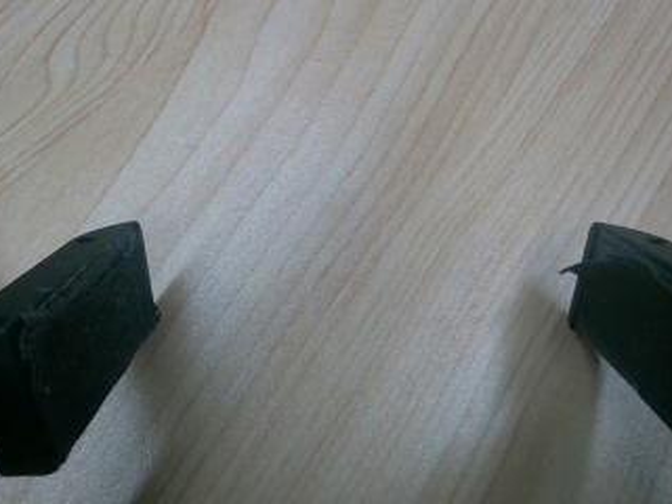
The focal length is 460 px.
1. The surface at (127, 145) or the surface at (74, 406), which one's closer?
surface at (74, 406)
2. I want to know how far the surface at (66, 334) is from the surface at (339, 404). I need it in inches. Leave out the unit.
2.0
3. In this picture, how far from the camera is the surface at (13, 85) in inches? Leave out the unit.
4.8
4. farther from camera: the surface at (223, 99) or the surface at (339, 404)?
surface at (223, 99)
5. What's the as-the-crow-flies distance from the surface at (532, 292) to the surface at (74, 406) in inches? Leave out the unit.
3.5
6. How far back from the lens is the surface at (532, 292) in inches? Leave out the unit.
4.0
